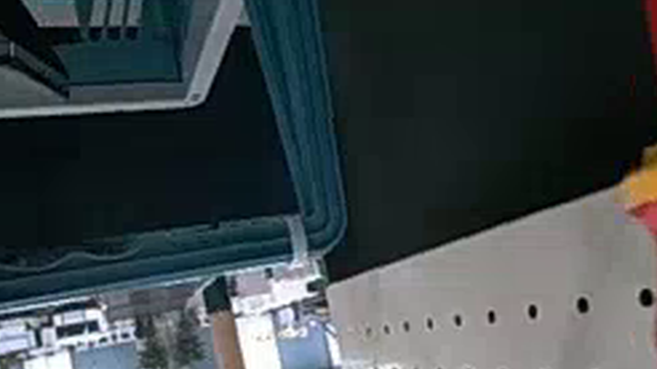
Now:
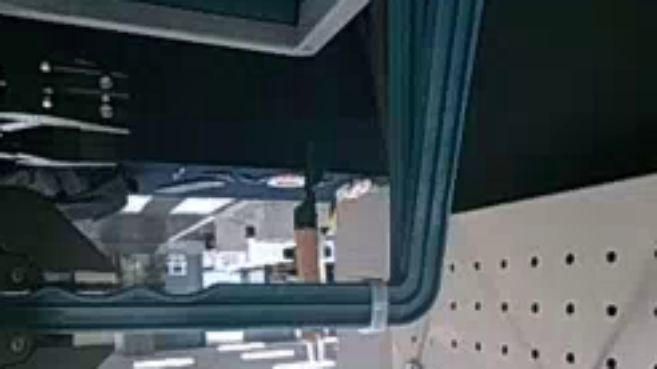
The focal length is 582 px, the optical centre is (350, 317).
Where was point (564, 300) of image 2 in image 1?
[496, 366]
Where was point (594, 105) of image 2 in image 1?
[489, 125]
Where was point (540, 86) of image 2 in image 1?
[433, 111]
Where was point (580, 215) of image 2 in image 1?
[492, 262]
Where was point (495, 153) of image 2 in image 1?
[407, 193]
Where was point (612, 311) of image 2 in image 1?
out of view
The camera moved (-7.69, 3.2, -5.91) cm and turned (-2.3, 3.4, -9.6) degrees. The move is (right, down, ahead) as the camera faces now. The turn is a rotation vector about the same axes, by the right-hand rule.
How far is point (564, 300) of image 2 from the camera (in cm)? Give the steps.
Match in image 1: (496, 366)
Lens distortion: small
With the camera's turn undone = (496, 366) rotated by (2.3, -3.4, 9.6) degrees = (451, 363)
Disparity in x = 451 - 564 = -113 px
Pixels from centre = 451 - 350 = 101 px
Depth = (focal length × move right - pixels from centre × move ahead) / disparity = (582 × (-7.69) - 101 × (-5.91)) / (-113) = (-4475.58 - (-596.91)) / (-113) = -3878.67 / (-113) = 34.3 cm
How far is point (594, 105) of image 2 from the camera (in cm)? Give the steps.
Match in image 1: (489, 125)
Lens distortion: small
With the camera's turn undone = (489, 125) rotated by (2.3, -3.4, 9.6) degrees = (487, 125)
Disparity in x = 487 - 594 = -107 px
Pixels from centre = 487 - 350 = 137 px
Depth = (focal length × move right - pixels from centre × move ahead) / disparity = (582 × (-7.69) - 137 × (-5.91)) / (-107) = (-4475.58 - (-809.67)) / (-107) = -3665.91 / (-107) = 34.3 cm
